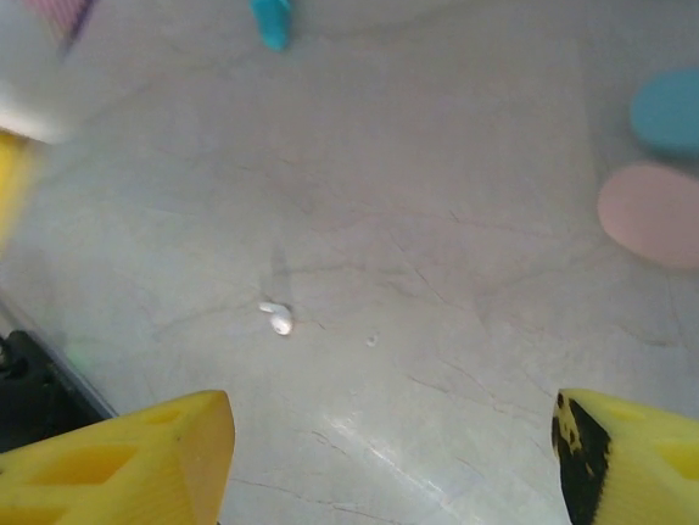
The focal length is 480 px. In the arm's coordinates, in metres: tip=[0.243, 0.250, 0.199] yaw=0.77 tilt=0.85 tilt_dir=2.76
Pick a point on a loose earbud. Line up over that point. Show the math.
Loose earbud: at (278, 319)
Where the gripper would land: (537, 391)
Offset right in the picture ≈ -0.170 m
Offset up in the picture ≈ 0.048 m
Picture right, in the arm's axes = (cos(yaw), sin(yaw)) = (cos(0.77), sin(0.77)) = (0.718, 0.696)
Picture up, in the arm's axes = (-sin(yaw), cos(yaw)) = (-0.696, 0.718)
Move = offset right * picture right + offset up * picture up = -0.170 * (0.718, 0.696) + 0.048 * (-0.696, 0.718) = (-0.155, -0.084) m
New position = tip + move = (0.243, 0.250) + (-0.155, -0.084) = (0.088, 0.166) m
Length of the move = sqrt((-0.155)^2 + (-0.084)^2) = 0.176 m
Lined up before moving (within 0.02 m)? 0.176 >= 0.02, so no
